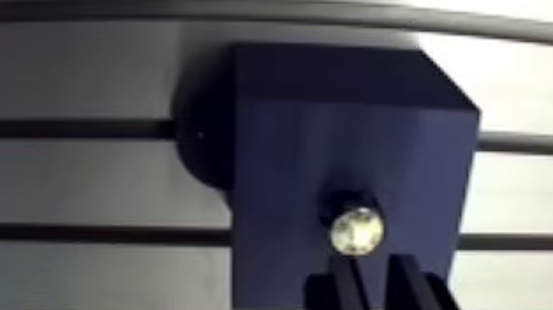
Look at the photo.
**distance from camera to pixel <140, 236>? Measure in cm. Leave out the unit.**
29.5

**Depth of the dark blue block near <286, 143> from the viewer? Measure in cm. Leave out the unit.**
19.9

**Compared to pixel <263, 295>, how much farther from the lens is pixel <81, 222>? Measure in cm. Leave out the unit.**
6.7

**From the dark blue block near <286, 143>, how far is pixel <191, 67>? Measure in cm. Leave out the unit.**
7.8

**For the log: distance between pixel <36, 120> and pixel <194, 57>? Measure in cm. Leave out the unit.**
7.4

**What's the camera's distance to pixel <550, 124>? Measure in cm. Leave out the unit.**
27.8

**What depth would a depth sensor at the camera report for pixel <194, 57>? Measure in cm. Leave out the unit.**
25.9

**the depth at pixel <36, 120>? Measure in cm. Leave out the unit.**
27.3

